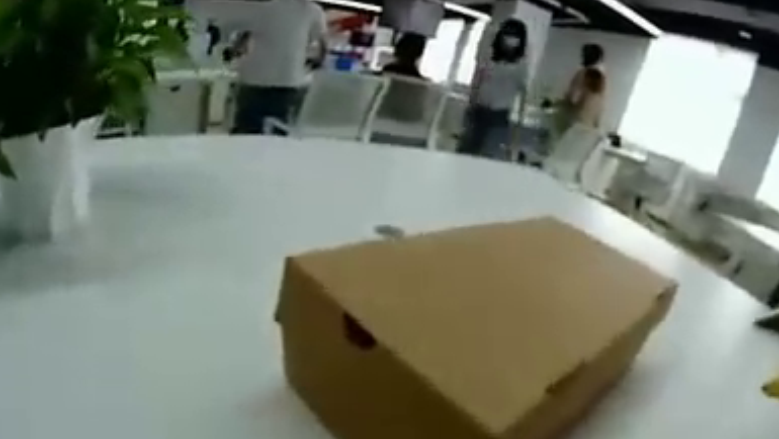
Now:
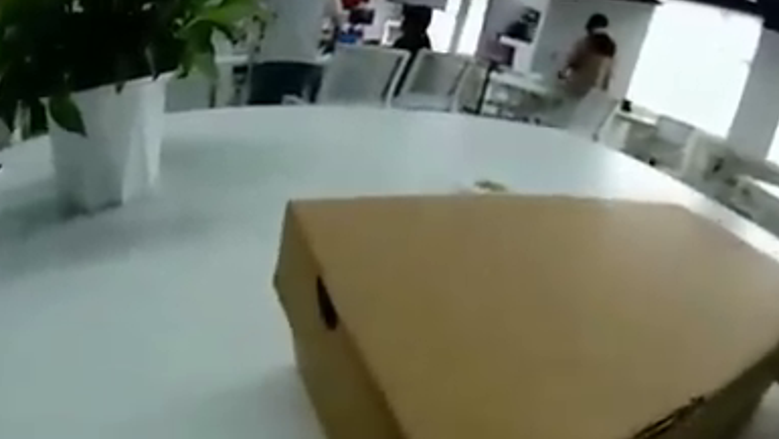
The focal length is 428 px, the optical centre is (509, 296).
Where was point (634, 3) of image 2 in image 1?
[628, 36]
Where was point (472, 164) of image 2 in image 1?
[389, 207]
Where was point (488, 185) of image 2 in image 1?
[392, 231]
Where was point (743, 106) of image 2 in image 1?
[734, 143]
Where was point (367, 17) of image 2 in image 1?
[367, 40]
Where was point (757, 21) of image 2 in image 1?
[752, 57]
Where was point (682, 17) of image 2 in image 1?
[677, 52]
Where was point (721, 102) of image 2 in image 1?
[711, 138]
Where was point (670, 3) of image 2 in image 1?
[665, 37]
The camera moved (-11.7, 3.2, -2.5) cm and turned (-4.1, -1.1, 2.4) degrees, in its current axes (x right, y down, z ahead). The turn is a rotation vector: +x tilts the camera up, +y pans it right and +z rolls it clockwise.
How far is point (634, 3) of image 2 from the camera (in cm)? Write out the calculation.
In image 1: (628, 36)
Lens distortion: too large to triangulate
Depth by eye ~ 450.5 cm
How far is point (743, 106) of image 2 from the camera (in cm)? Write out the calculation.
In image 1: (734, 143)
Lens distortion: too large to triangulate
Depth by eye ~ 390.7 cm
